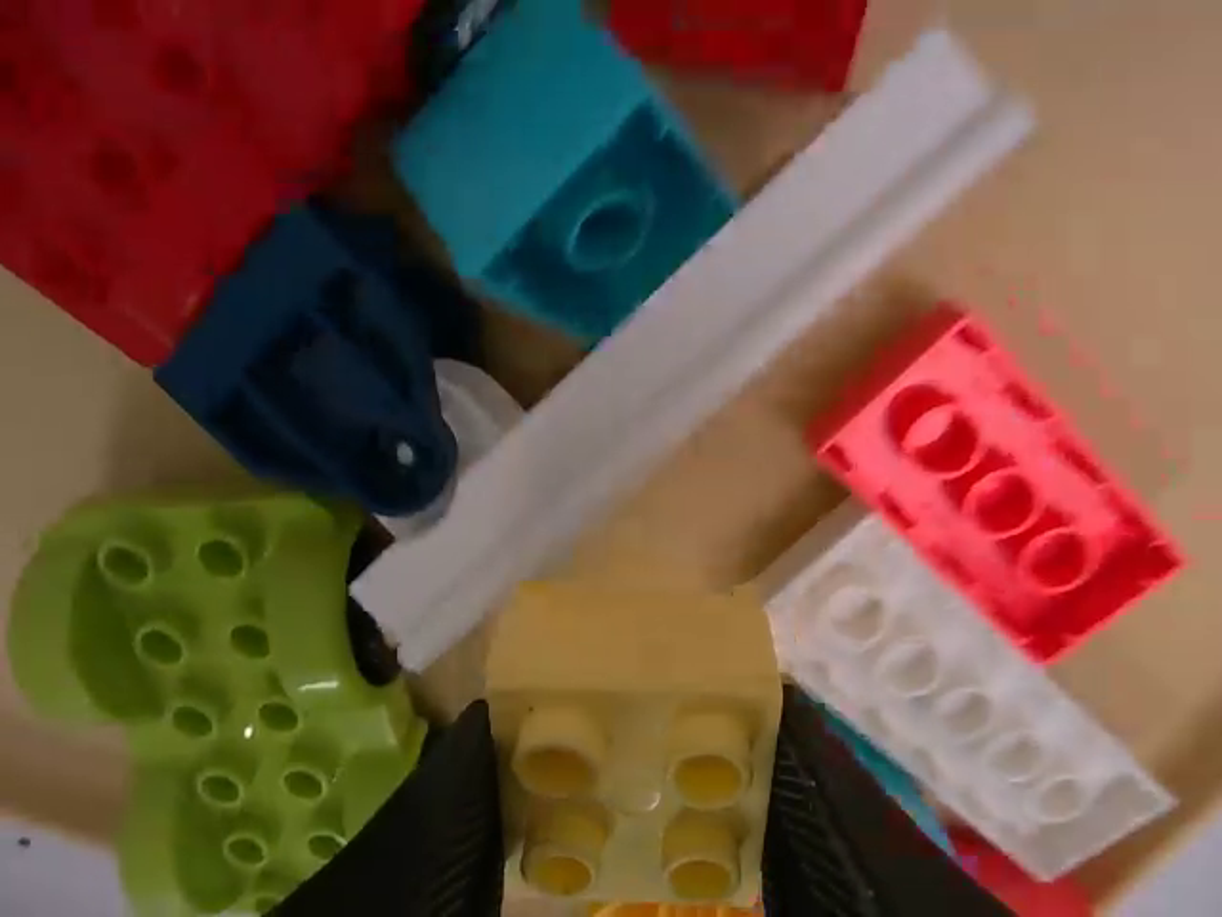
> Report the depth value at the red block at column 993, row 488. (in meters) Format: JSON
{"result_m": 0.125}
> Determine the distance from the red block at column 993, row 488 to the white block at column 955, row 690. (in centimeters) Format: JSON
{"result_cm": 3.9}
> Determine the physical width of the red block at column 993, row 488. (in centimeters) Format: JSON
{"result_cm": 3.1}
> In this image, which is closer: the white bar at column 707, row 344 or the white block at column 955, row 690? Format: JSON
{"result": "white bar"}
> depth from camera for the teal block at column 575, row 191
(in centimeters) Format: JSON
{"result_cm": 9.4}
